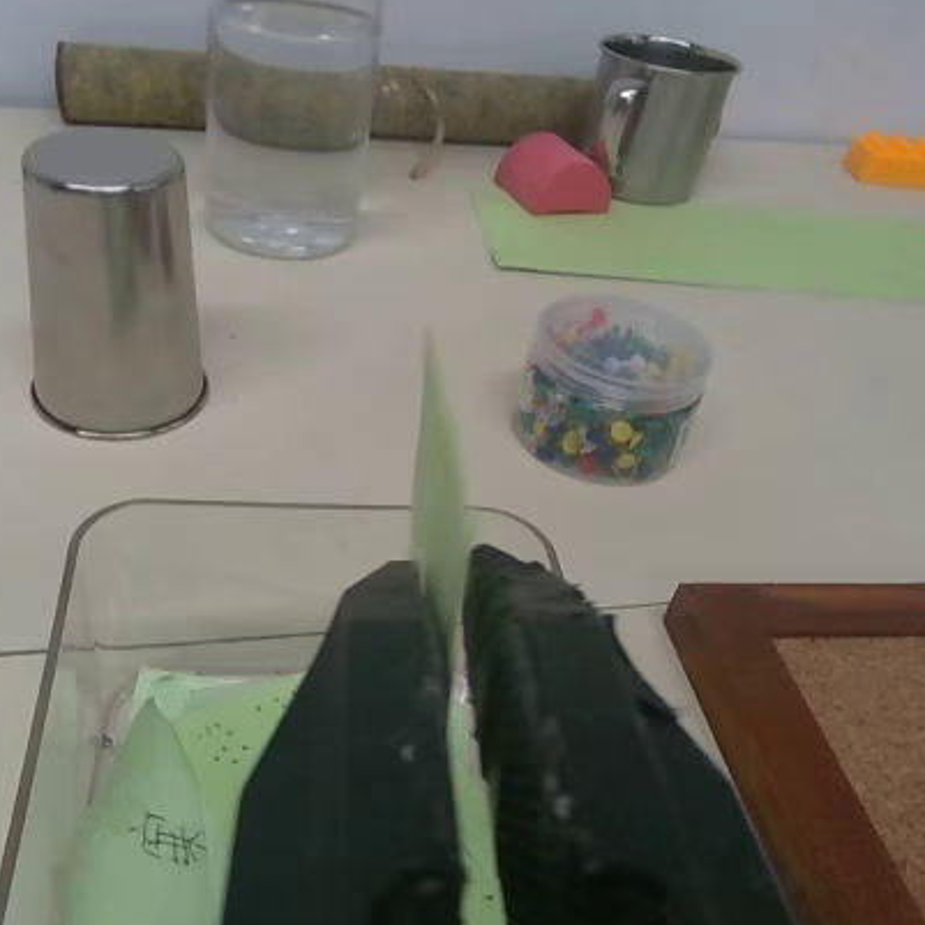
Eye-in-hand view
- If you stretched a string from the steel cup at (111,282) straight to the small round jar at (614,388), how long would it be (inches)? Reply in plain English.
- The distance separating the steel cup at (111,282) and the small round jar at (614,388) is roughly 6.5 inches.
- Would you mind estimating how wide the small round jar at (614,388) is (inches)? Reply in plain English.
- The small round jar at (614,388) is roughly 2.3 inches across.
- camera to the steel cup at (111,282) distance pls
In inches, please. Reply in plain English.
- In this image, the depth of the steel cup at (111,282) is roughly 10.9 inches.
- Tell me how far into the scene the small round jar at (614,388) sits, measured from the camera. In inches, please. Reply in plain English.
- The depth of the small round jar at (614,388) is 11.7 inches.
